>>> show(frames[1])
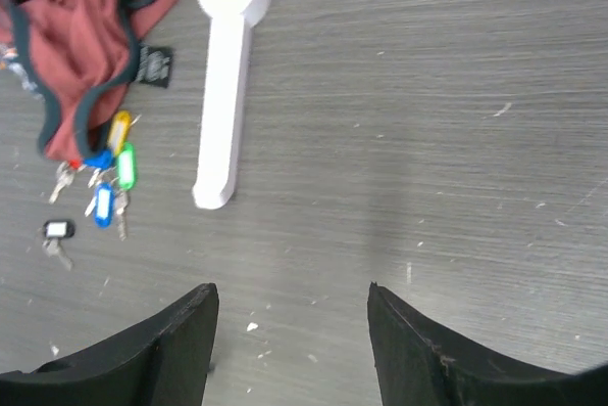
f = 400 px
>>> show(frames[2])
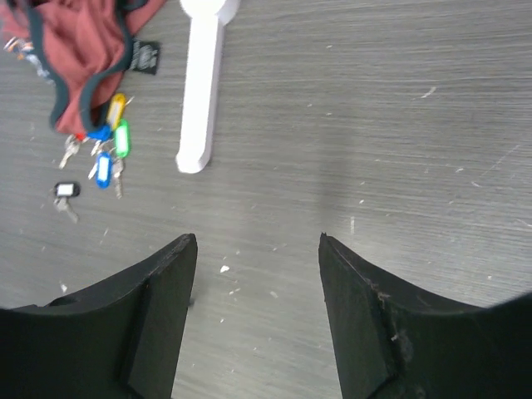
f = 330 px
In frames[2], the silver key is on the left.
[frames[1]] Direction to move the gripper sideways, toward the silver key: left.
